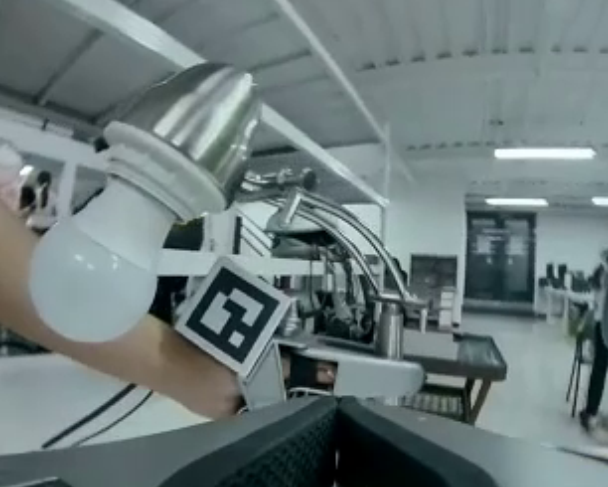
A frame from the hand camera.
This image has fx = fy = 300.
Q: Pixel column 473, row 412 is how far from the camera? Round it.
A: Approx. 107 centimeters
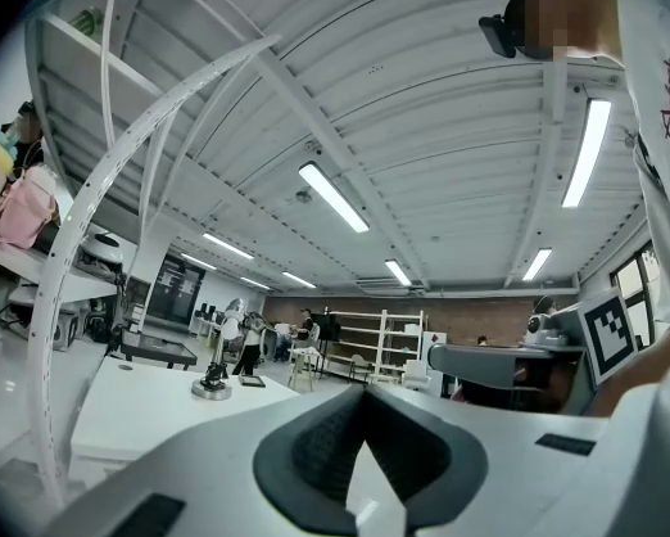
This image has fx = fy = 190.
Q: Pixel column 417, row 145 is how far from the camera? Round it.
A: Approx. 162 centimeters
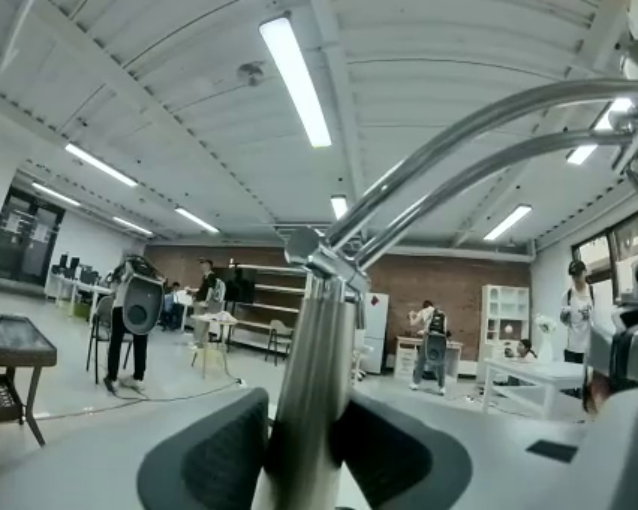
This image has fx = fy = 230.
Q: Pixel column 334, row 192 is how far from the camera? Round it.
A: Approx. 352 centimeters
